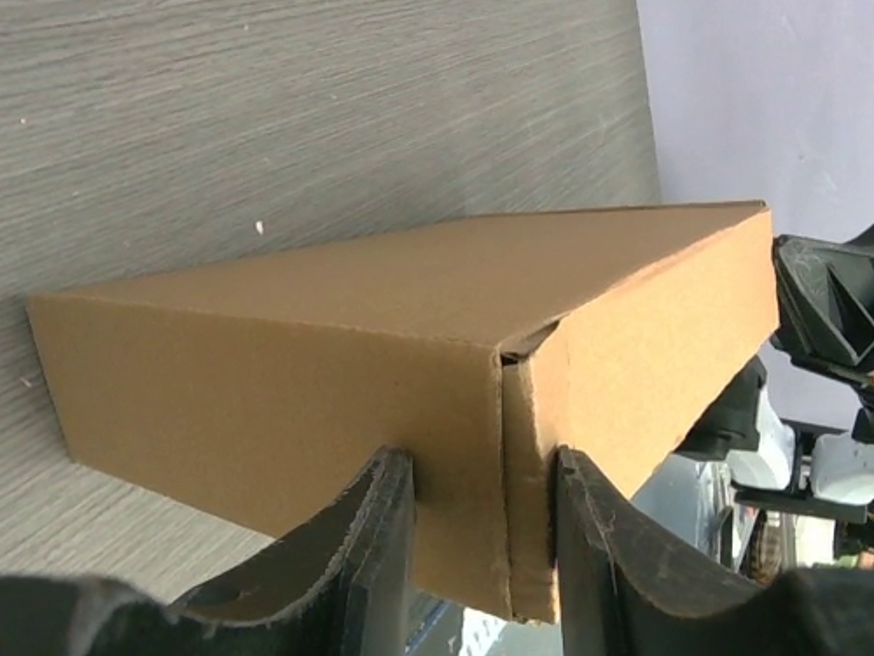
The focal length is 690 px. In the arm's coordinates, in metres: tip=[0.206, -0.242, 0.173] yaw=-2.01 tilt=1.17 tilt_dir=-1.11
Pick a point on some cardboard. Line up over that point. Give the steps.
Cardboard: pixel (472, 345)
Going straight down, the gripper lands at: (87, 408)
Offset right in the image ≈ -0.019 m (measured parallel to the ground, though from here the point appears right of the landing spot)
Offset up in the image ≈ 0.026 m
Image right, in the arm's axes = (cos(yaw), sin(yaw)) = (cos(-2.01), sin(-2.01)) = (-0.425, -0.905)
Image up, in the arm's axes = (-sin(yaw), cos(yaw)) = (0.905, -0.425)
Move = offset right · image right + offset up · image up = -0.019 · (-0.425, -0.905) + 0.026 · (0.905, -0.425) = (0.032, 0.006) m
New position = tip + move = (0.206, -0.242) + (0.032, 0.006) = (0.238, -0.236) m
Length of the move = √(0.032² + 0.006²) = 0.033 m
Lined up before moving (within 0.02 m)? 0.033 ≥ 0.02, so no
